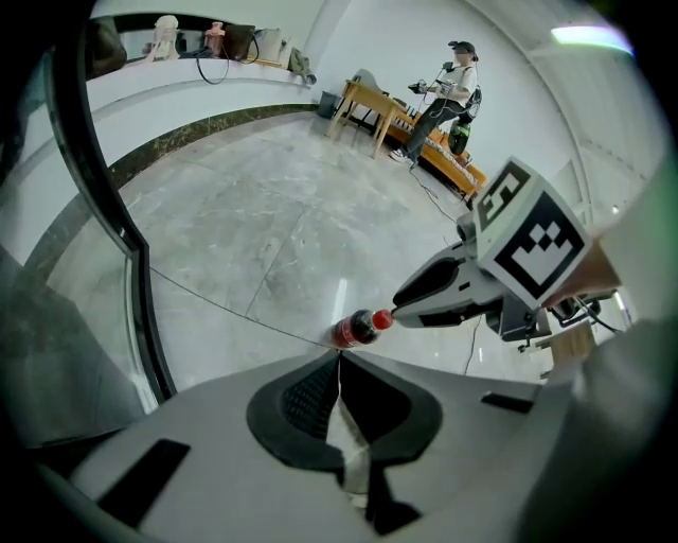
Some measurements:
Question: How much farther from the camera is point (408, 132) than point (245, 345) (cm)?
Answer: Just about 131.2 cm.

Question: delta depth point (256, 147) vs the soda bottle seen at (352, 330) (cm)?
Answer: Point (256, 147) is farther by 35.4 cm.

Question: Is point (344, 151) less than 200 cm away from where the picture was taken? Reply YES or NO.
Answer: YES

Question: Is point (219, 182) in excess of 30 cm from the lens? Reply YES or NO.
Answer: YES

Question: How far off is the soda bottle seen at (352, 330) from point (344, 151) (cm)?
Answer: Approximately 122.2 cm.

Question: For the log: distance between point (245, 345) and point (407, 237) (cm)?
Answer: Close to 72.7 cm.

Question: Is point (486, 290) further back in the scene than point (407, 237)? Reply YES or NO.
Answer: NO

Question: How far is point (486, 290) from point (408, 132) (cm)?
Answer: Just about 248.1 cm.

